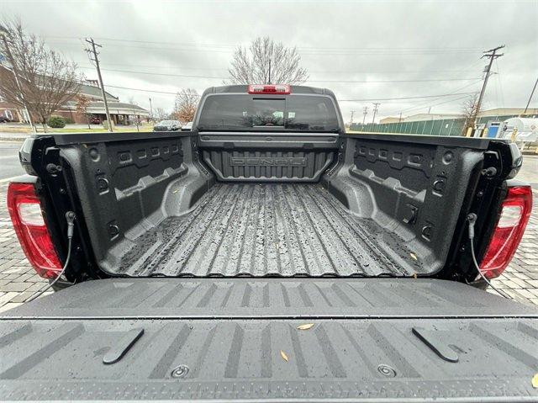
[request] Depth order question: does the surface at [20, 336] come after the red taillight at [32, 230] going away from the camera? Write 1 for yes and 0 for no.
[reply] 0
[request] Depth order question: does the surface at [474, 156] come after the surface at [59, 330] going away from the camera? Write 1 for yes and 0 for no.
[reply] 1
[request] distance camera the surface at [502, 201]
In cm, please. No need to be exact.
[reply] 116 cm
[request] If you stretched a string from the red taillight at [32, 230] straight to the surface at [20, 336], how long would it be (cm)? No need to be exact.
[reply] 46 cm
